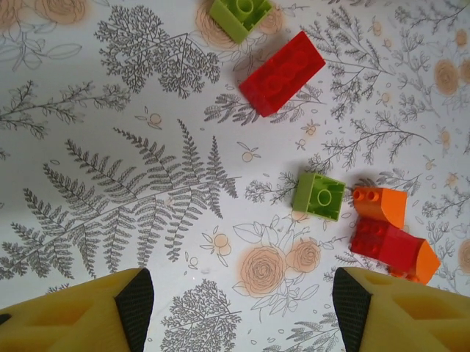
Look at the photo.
Question: If a line-scan sensor read this frame column by column starting from the right edge, which would it capture first, the orange lego at pixel (382, 204) or the small green brick at pixel (237, 16)?
A) the orange lego
B) the small green brick
Answer: A)

Question: Which direction word would guide someone correctly about where the orange lego at pixel (382, 204) is relative to the small green brick at pixel (237, 16), right or left?
A) right
B) left
Answer: A)

